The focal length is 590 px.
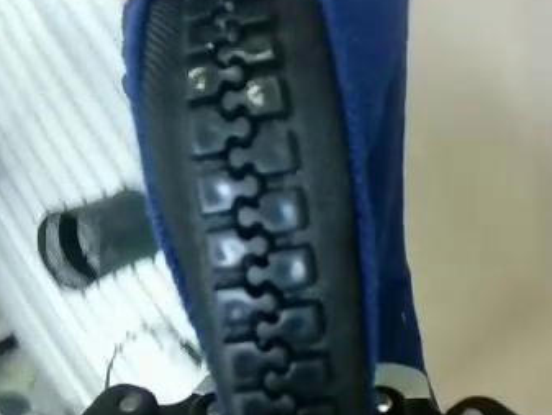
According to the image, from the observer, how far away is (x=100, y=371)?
65.8 cm

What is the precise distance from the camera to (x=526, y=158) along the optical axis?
29.5 centimetres

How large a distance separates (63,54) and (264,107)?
1.920 feet

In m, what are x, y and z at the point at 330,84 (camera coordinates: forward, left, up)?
(0.071, -0.007, 0.015)

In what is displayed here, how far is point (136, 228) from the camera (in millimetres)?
564

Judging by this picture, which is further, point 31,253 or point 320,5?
point 31,253

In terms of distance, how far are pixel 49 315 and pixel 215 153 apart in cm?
68.2

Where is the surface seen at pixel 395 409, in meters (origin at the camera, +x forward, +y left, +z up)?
(0.104, -0.022, -0.038)

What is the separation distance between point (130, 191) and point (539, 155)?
416mm

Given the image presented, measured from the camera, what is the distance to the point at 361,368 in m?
0.080

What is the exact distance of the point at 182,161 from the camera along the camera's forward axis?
75 millimetres

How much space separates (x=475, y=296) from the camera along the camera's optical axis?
0.324 m

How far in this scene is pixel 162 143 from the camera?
0.076 metres

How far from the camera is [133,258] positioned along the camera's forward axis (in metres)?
0.565

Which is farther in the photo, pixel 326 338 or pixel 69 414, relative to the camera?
pixel 69 414

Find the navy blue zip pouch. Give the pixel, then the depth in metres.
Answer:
(262,156), 0.072 metres

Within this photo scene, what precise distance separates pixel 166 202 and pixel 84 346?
0.644 m

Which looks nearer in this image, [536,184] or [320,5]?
[320,5]
